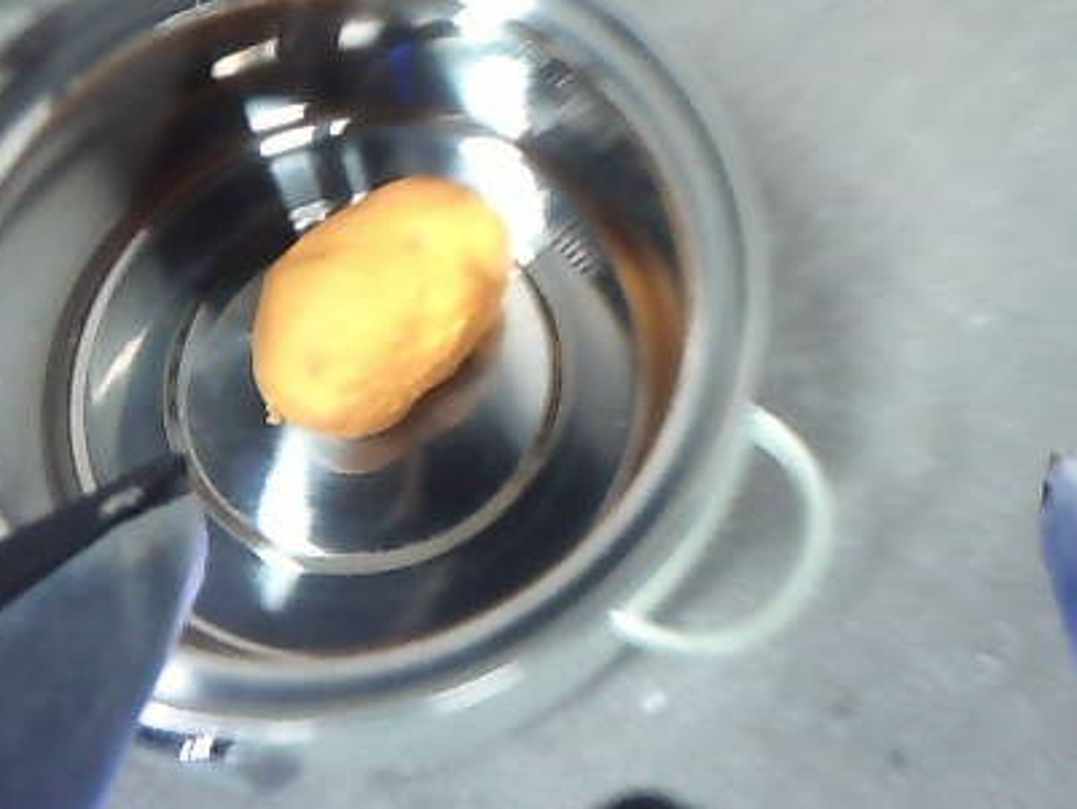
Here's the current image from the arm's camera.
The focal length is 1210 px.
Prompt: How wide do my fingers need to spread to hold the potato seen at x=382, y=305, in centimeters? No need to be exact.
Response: About 6 centimeters across.

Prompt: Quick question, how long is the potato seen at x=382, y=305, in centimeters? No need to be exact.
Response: Looks like 9 centimeters.

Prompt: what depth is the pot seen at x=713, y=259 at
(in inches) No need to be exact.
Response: I'd say 14 inches.

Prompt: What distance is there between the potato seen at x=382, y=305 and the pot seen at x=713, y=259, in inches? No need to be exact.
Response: Approximately 4 inches.

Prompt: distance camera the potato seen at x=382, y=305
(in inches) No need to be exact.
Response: 14 inches.

